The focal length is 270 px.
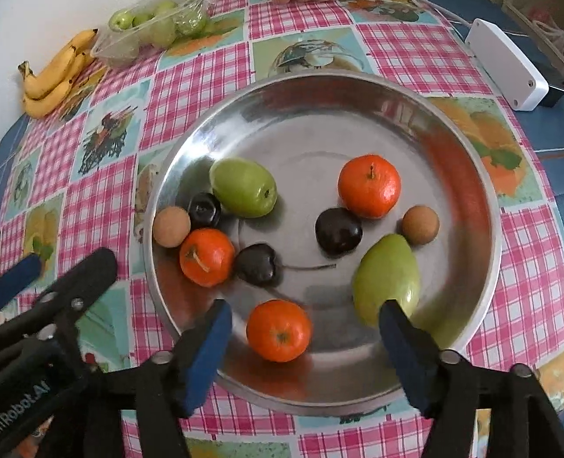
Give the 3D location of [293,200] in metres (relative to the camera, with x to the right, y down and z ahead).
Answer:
(0.008, -0.020, 0.189)

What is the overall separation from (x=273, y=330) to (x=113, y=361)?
0.513 feet

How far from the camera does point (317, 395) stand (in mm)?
126

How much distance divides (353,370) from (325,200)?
0.114 meters

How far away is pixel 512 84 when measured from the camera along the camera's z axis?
0.543ft

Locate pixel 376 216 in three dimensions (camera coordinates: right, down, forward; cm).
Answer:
(5.7, -0.8, 15.7)

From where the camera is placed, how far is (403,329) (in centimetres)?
8.6

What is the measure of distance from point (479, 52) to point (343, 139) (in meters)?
0.217

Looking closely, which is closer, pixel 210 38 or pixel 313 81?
pixel 313 81

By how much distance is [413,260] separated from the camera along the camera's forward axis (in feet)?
0.442

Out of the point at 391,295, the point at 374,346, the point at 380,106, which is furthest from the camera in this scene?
the point at 380,106

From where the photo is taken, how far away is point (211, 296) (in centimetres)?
17.5

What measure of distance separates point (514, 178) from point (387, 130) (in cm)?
12.0

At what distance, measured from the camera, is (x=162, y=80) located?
262 mm

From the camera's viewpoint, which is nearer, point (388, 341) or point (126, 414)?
point (388, 341)

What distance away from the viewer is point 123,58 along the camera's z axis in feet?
0.895

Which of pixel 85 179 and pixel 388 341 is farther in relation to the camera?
pixel 85 179

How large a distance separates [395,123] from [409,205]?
0.064 meters

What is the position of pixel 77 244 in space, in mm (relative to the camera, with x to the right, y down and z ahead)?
(-214, 15, 220)

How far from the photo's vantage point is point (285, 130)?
8.01 inches

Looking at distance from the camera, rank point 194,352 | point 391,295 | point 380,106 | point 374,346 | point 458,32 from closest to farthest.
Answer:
point 194,352, point 391,295, point 374,346, point 380,106, point 458,32

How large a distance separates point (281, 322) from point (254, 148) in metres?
0.133

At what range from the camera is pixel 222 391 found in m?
0.157
